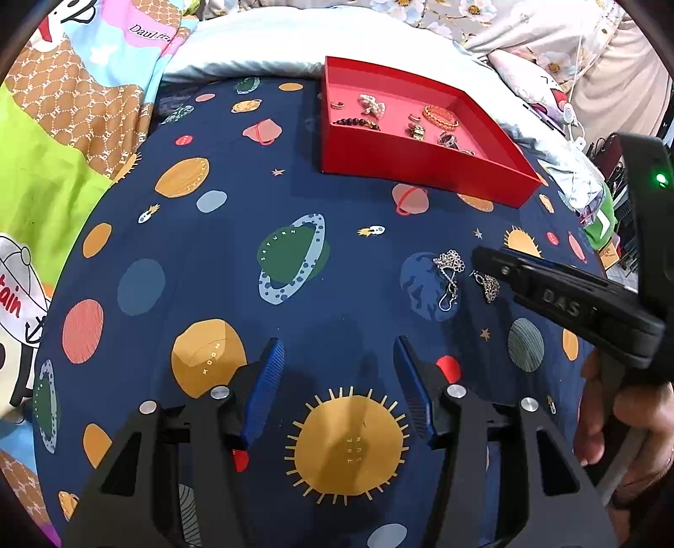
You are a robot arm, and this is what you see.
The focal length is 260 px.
**Question:** Which is closer to the camera if you compare the spot at pixel x=325, y=275 and the spot at pixel x=304, y=366?
**Answer:** spot at pixel x=304, y=366

**Question:** Report the depth value at the spot at pixel x=304, y=259. Report lengths in meters. Leave out the unit.
**Answer:** 0.169

**Question:** Camera-to-spot at pixel x=482, y=309 range? Report lengths in meters. Leave out the unit.
**Answer:** 0.175

**Question:** Of the spot at pixel x=264, y=213 and the spot at pixel x=120, y=350, is the latter farther from the camera?
**Answer:** nope

**Question:** Tell me the distance between the camera and the spot at pixel x=221, y=231. Report lengths in meters. Leave out the unit.
**Answer:** 0.168

**Question:** What distance is there between the spot at pixel x=482, y=309 and the spot at pixel x=325, y=275? Report lengths in meters. Leave out the unit.
**Answer:** 0.122

**Question:** Quick check: how far is the spot at pixel x=304, y=259 from the spot at pixel x=264, y=213? Report lengths in meters. Leave out the unit.
**Answer:** 0.049

